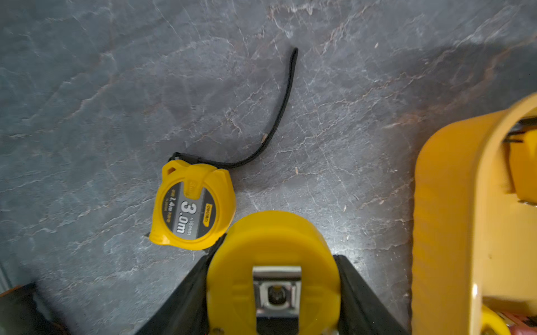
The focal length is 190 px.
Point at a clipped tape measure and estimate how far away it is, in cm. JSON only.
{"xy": [194, 201], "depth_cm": 13.4}
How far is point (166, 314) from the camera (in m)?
0.061
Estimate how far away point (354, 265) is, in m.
0.170
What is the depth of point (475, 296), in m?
0.103
